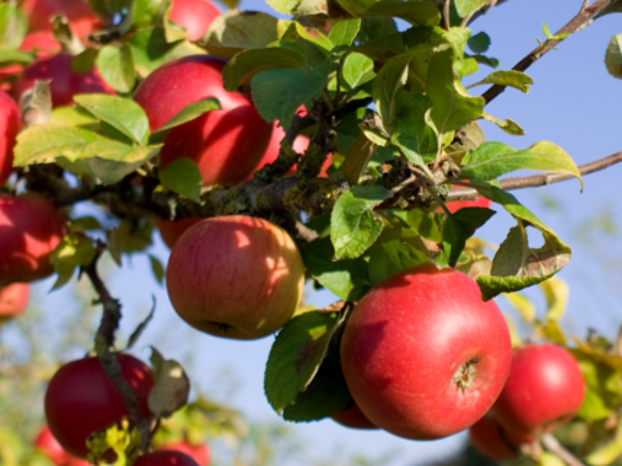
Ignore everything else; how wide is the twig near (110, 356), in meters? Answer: 0.008m
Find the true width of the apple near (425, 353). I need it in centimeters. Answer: 7.6cm
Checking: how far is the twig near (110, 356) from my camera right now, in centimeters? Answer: 61.0cm
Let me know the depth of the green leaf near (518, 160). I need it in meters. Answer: 0.461m
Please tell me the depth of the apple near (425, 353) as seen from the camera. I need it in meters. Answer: 0.478m
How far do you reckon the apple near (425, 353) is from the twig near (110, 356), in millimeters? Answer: 197mm
